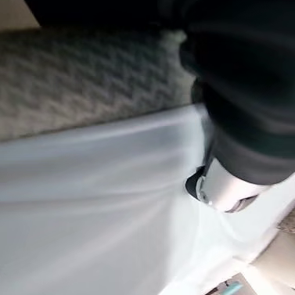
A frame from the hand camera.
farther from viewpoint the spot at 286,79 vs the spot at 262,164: The spot at 262,164.
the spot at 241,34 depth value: 83mm.
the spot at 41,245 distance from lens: 131mm.
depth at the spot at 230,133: 119mm.
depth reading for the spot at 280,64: 82mm.
